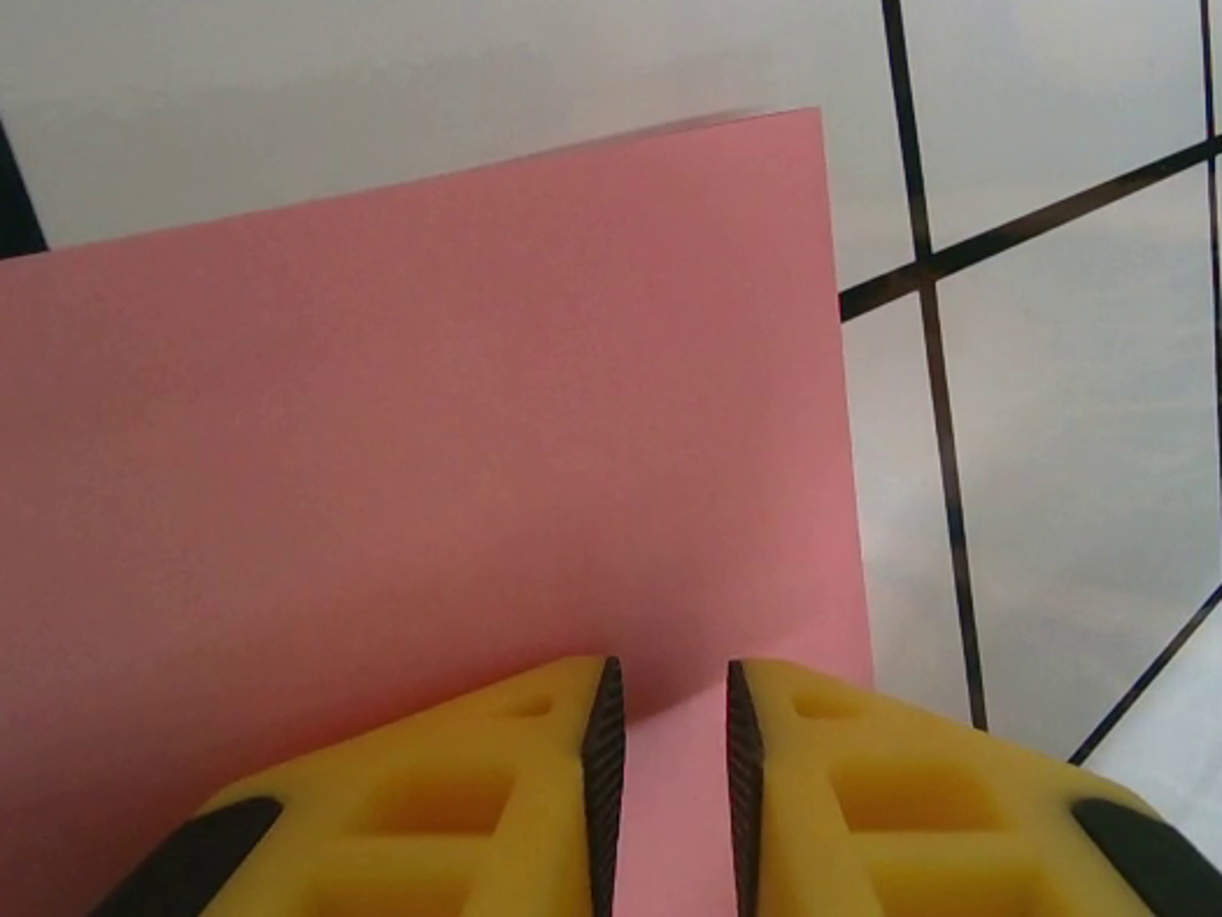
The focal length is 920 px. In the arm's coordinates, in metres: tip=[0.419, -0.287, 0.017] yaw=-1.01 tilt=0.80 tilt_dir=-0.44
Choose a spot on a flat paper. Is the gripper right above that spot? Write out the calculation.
Flat paper: at (387, 429)
Going straight down, the gripper lands at: (637, 680)
Gap right in the picture ≈ -0.027 m
Gap up in the picture ≈ 0.030 m
Picture right, in the arm's axes = (cos(yaw), sin(yaw)) = (cos(-1.01), sin(-1.01)) = (0.532, -0.847)
Picture up, in the arm's axes = (-sin(yaw), cos(yaw)) = (0.847, 0.532)
Move = gap right × picture right + gap up × picture up = -0.027 × (0.532, -0.847) + 0.030 × (0.847, 0.532) = (0.011, 0.039) m
Goal = tip + move = (0.419, -0.287) + (0.011, 0.039) = (0.430, -0.248) m
Length of the move = √(0.011² + 0.039²) = 0.041 m
Lined up (within 0.02 m)? 0.041 ≥ 0.02, so no
